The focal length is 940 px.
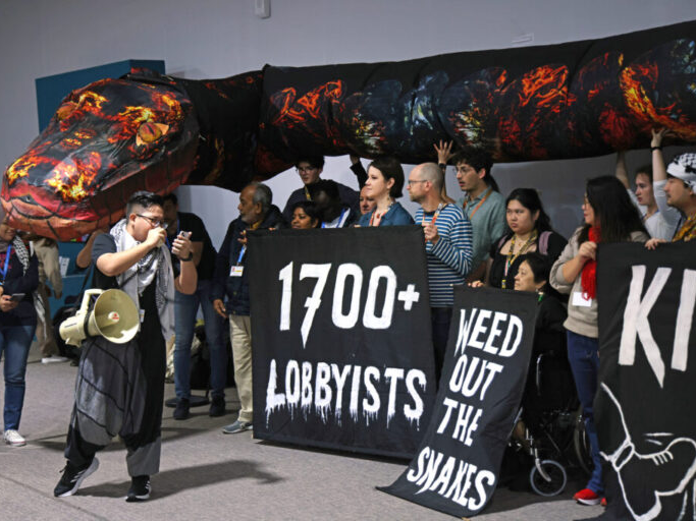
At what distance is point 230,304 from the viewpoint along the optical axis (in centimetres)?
615

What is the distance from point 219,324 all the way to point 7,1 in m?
8.14

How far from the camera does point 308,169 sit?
6.20m

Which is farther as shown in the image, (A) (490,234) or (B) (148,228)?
(A) (490,234)

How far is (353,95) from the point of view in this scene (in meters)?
5.64

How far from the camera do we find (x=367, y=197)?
5.41 meters

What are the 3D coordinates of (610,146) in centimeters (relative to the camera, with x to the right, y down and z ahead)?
(135, -59, 484)

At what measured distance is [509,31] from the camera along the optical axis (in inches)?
254

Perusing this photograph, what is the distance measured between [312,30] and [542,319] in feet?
13.8

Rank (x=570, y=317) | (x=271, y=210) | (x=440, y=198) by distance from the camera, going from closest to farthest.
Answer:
(x=570, y=317) < (x=440, y=198) < (x=271, y=210)

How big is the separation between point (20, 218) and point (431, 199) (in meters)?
2.23

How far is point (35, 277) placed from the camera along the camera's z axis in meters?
5.94

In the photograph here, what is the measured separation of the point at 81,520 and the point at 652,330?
269cm

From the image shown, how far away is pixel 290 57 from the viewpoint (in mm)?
8144

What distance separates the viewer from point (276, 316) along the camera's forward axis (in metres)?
5.62

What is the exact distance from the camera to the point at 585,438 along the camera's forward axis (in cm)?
447

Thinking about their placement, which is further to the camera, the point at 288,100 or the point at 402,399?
the point at 288,100

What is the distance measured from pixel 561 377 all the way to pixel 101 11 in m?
7.97

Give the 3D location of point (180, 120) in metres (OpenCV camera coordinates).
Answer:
(-0.99, -0.83, 5.52)

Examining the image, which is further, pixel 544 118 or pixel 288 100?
pixel 288 100

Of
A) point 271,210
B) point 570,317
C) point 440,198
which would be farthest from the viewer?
point 271,210

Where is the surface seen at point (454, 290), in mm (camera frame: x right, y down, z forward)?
(551, 155, 4830)

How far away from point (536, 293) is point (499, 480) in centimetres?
98
